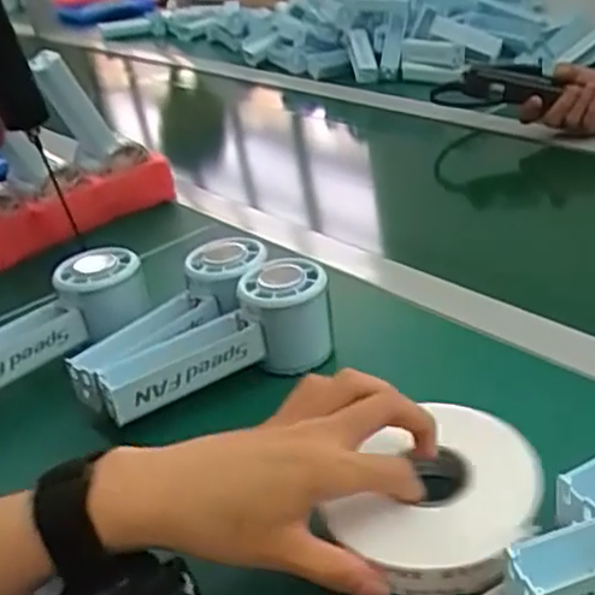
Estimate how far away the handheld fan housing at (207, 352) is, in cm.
48.6
